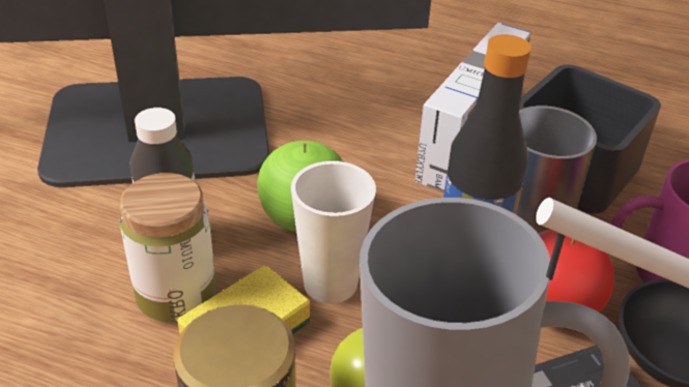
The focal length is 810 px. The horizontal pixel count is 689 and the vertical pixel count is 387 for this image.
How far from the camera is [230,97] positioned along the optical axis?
0.885 metres

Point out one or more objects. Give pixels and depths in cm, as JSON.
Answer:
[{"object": "jar", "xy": [167, 245], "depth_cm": 59.6}, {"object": "monitor", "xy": [158, 7], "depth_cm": 72.9}, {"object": "cup", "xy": [332, 232], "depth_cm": 61.2}]

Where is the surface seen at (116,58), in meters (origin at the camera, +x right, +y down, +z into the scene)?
(-0.210, -0.124, 0.756)

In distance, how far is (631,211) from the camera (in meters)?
0.664

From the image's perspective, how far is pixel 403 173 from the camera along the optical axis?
31.91 inches

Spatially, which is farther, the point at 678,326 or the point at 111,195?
the point at 111,195

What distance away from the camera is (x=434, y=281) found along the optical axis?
1.188ft

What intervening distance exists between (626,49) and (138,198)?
68.6 cm

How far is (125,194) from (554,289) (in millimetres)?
333

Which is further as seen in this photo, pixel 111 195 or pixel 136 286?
pixel 111 195

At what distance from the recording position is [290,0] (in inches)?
30.34

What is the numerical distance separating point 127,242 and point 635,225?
465 millimetres

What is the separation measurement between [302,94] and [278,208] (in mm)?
246

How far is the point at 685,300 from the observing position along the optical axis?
2.176ft

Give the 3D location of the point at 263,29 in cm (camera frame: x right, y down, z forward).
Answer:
(-7.8, -15.9, 78.7)

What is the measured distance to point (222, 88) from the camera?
898 mm

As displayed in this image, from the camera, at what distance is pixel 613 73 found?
38.24 inches
